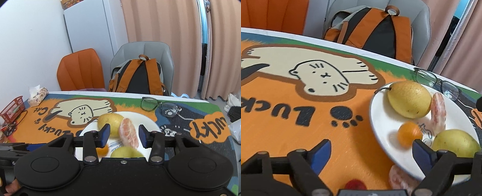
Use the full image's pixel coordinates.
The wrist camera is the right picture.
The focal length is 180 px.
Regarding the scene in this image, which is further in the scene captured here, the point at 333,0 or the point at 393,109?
the point at 333,0

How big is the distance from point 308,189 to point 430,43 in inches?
65.10

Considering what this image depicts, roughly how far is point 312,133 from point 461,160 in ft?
0.668

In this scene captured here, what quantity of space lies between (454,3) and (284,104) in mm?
1557

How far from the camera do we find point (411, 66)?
47.2cm

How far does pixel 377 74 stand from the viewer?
392 millimetres

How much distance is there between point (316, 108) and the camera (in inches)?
10.91

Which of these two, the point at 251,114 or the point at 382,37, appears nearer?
the point at 251,114

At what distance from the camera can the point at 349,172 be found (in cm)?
21.3

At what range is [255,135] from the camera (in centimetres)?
21.0

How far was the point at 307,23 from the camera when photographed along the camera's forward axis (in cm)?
97.4

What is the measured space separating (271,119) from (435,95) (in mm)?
266

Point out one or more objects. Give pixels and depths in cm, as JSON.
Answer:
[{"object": "peeled grapefruit segment", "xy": [439, 112], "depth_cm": 26.3}, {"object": "white plate", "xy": [383, 113], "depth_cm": 28.2}]

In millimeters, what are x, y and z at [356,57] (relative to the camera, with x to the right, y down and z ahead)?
(-14, -99, 425)

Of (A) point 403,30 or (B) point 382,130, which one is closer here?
(B) point 382,130

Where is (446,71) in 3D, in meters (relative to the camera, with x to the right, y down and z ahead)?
(0.864, -0.271, 1.636)

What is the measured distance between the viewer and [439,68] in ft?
5.295

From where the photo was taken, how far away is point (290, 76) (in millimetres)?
318
